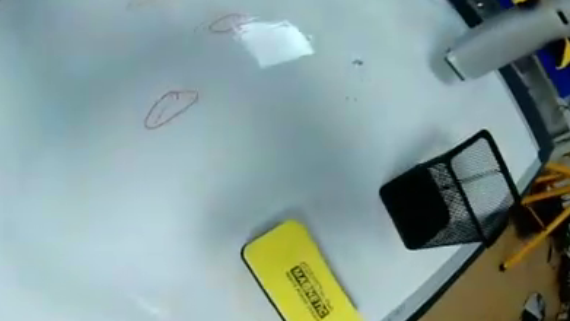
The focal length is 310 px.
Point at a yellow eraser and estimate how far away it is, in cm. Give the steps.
Pixel: (285, 260)
Endpoints: (276, 309), (332, 274)
Span in the image = sqrt((332 - 276)^2 + (309 - 274)^2) = 66 px
True span ≈ 5.0 cm
Depth = focal length * true span / span in the image = 310 * 5.0 / 66 = 23.5 cm
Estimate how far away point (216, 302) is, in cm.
22.2
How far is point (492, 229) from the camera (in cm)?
21.6
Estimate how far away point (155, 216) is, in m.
0.218
